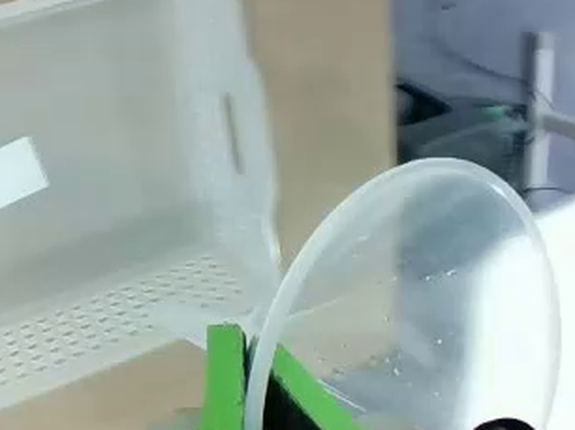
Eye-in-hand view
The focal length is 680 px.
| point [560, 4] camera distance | 1.903 m. |
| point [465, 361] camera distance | 0.213 m. |
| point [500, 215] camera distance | 0.190 m. |
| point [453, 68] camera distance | 1.767 m. |
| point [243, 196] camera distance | 0.423 m. |
